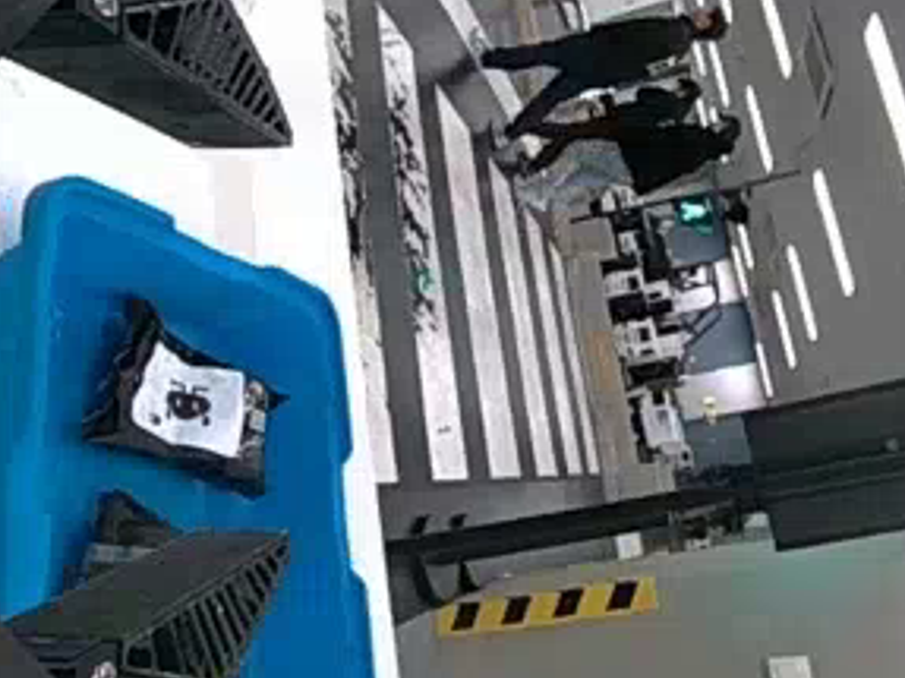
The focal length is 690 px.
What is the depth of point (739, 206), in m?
7.061
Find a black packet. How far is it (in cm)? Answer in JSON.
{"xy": [184, 408], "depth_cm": 39.4}
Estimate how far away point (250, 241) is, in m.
0.552
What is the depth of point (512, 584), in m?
2.620
